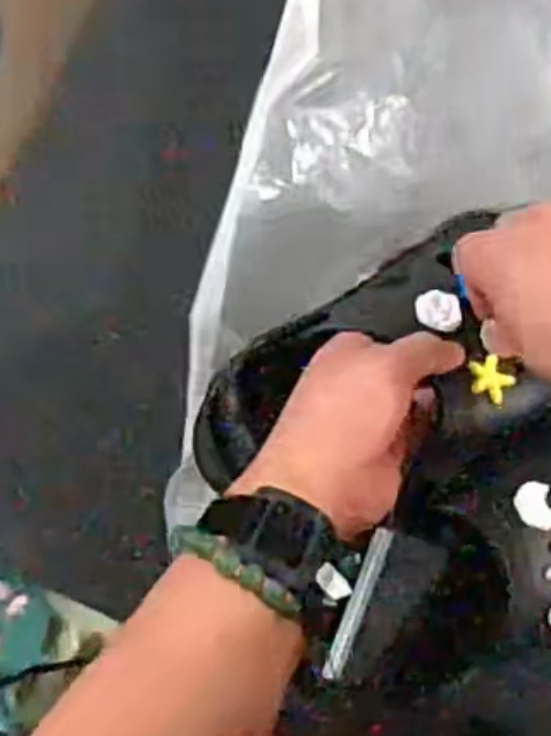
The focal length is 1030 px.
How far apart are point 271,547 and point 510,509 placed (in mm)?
139

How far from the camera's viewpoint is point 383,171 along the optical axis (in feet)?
1.890

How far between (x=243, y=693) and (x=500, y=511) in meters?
0.172

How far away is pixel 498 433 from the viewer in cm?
49.9

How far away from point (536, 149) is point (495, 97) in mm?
37

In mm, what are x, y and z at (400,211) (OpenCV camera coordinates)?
(73, -89, 585)

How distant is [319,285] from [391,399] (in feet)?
0.489

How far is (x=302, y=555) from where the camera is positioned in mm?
418

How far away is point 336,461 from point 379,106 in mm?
221

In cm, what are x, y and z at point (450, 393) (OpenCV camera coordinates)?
(8.7, 1.3, 50.2)

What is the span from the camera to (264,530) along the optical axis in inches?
16.37

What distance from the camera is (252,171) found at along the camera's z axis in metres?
0.567

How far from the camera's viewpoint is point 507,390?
0.509 m

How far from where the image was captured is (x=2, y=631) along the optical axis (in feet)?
3.159

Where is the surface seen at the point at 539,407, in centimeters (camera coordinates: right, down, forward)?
(13.3, 2.0, 50.4)

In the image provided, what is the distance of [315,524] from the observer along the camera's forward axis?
42.8 centimetres

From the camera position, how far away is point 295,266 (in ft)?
1.910
